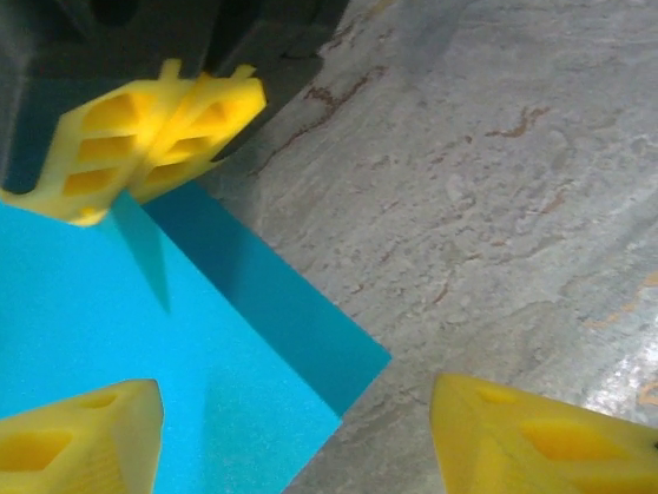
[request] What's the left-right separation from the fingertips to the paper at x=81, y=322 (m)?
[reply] 0.056 left
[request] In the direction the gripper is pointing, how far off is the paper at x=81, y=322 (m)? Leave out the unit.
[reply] 0.029
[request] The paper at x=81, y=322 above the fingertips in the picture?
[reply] yes
